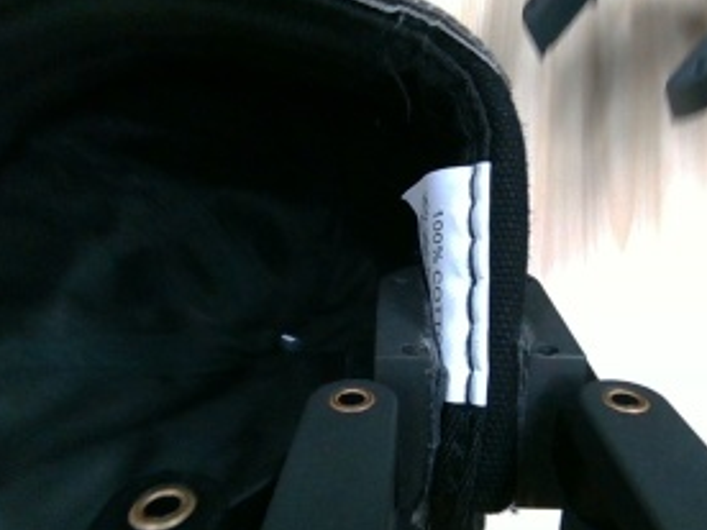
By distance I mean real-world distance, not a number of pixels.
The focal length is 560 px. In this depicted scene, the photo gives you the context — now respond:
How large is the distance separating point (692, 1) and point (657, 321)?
22.7 cm

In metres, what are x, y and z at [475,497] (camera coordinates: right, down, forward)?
(0.017, 0.033, 0.077)

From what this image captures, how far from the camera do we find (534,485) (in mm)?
76

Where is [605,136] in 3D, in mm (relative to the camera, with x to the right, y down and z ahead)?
(131, -67, 278)

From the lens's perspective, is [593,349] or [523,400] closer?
[523,400]

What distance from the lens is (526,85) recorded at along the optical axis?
0.297 meters

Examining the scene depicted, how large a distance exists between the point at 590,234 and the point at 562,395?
7.71 inches

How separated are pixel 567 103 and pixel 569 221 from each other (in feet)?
0.254

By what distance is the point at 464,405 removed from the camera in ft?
0.252

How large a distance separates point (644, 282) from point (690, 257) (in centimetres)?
2.8

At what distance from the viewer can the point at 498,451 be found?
2.97 inches

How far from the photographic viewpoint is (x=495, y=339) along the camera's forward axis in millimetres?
77

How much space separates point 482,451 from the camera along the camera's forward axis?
0.249 ft

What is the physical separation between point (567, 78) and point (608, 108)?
29mm

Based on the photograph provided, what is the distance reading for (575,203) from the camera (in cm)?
25.7

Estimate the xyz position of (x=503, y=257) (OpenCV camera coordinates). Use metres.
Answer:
(0.022, -0.001, 0.078)

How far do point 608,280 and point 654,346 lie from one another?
0.113ft

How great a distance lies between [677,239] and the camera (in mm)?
246

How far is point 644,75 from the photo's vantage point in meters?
0.298
